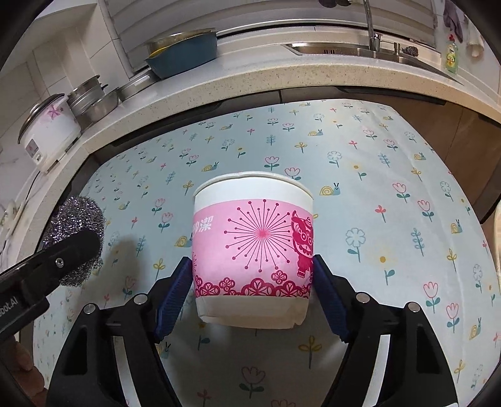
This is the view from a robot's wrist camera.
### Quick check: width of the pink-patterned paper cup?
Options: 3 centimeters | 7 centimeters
7 centimeters

